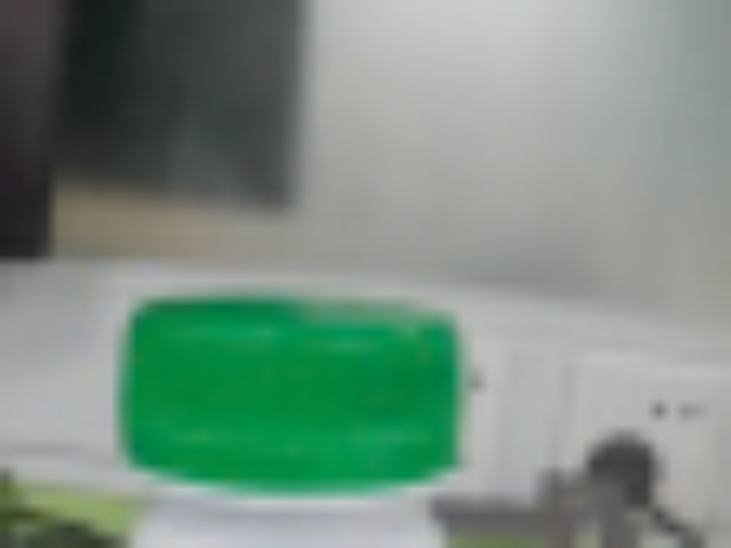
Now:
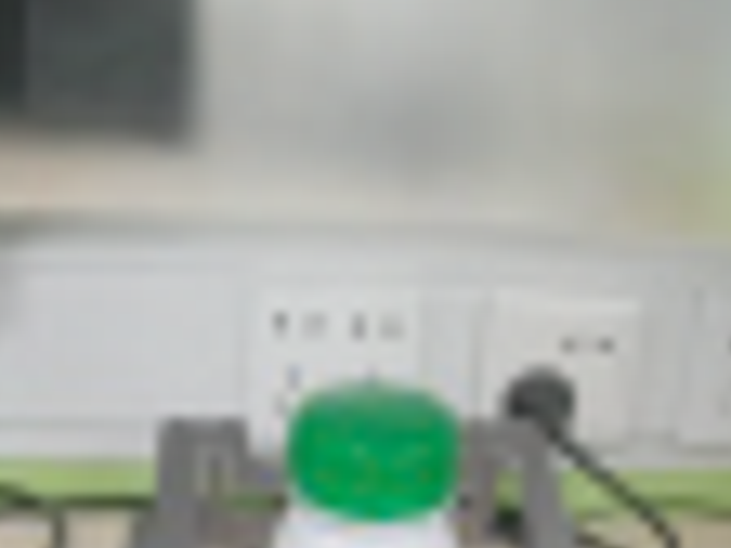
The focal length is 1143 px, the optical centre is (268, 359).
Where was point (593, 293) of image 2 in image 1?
[683, 359]
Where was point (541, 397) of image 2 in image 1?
[625, 460]
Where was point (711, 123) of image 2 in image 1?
out of view
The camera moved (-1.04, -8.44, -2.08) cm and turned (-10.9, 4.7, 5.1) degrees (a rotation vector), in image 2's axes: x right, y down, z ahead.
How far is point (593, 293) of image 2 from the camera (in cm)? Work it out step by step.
Same point in image 1: (683, 359)
Lens distortion: too large to triangulate
Estimated depth: about 56.9 cm
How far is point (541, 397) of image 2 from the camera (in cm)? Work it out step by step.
Same point in image 1: (625, 460)
Lens distortion: too large to triangulate
Estimated depth: about 57.8 cm
